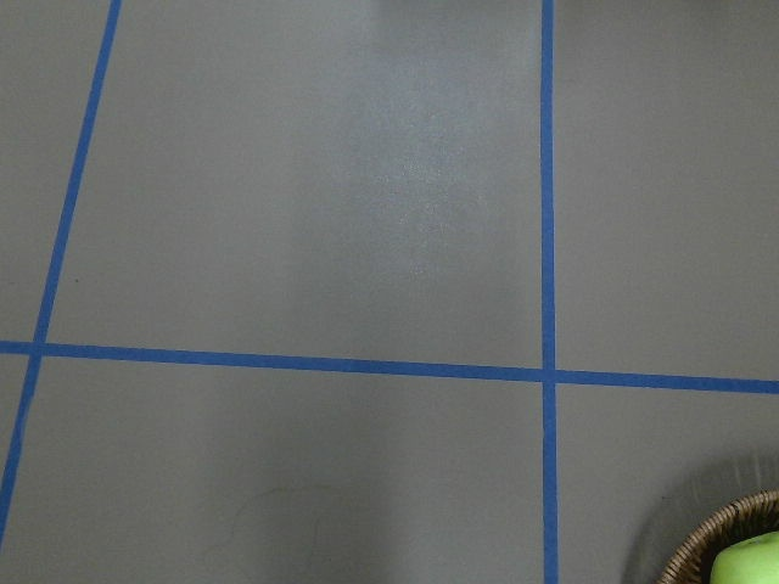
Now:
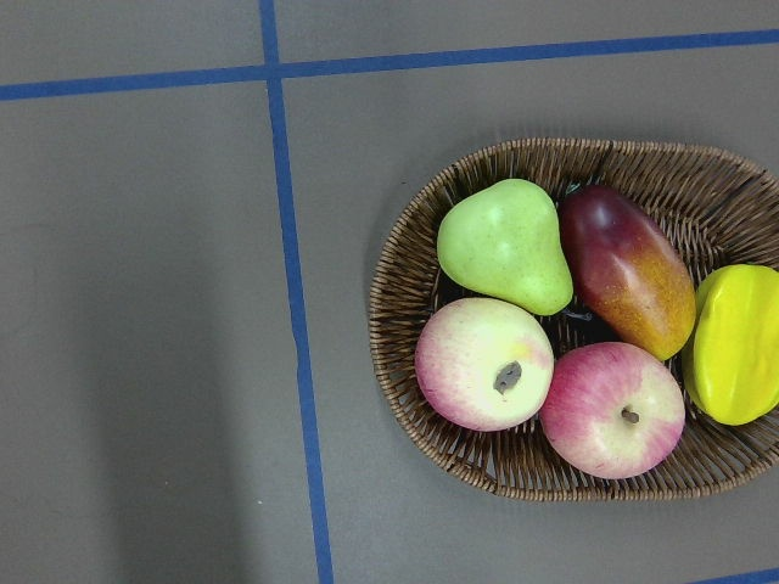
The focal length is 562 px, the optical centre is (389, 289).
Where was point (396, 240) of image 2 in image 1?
[675, 573]
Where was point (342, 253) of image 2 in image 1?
[601, 562]
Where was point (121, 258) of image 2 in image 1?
[391, 533]
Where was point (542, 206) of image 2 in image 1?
out of view
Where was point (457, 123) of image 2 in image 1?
[719, 447]
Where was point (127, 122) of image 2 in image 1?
[416, 405]
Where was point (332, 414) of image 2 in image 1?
out of view
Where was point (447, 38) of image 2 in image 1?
[711, 365]
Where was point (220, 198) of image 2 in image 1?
[490, 488]
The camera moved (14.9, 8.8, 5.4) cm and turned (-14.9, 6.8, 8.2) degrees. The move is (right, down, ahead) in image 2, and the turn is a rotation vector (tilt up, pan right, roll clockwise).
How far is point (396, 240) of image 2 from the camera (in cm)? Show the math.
Same point in image 1: (675, 573)
Lens distortion: small
Without the rotation = (675, 573) rotated by (14.9, -6.8, -8.2) degrees = (600, 366)
Disparity in x = 600 - 396 = 204 px
Pixels from centre = 600 - 389 = 211 px
Depth = (focal length * move right - pixels from centre * move ahead) / disparity = (562 * 14.9 - 211 * 5.4) / 204 = (8373.8 - 1139.4) / 204 = 7234.4 / 204 = 35.5 cm
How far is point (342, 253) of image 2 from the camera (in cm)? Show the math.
Same point in image 1: (601, 562)
Lens distortion: small
Without the rotation = (601, 562) rotated by (14.9, -6.8, -8.2) degrees = (537, 368)
Disparity in x = 537 - 342 = 195 px
Pixels from centre = 537 - 389 = 148 px
Depth = (focal length * move right - pixels from centre * move ahead) / disparity = (562 * 14.9 - 148 * 5.4) / 195 = (8373.8 - 799.2) / 195 = 7574.6 / 195 = 38.8 cm
